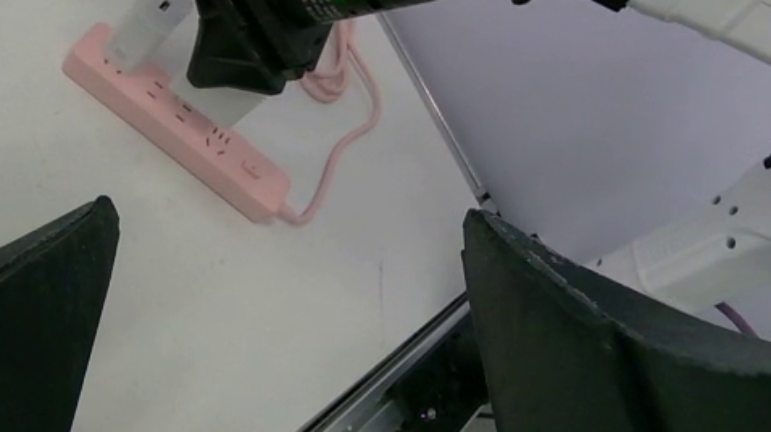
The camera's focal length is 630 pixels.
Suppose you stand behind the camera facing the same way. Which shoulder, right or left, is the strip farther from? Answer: right
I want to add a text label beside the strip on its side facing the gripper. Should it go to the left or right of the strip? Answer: right
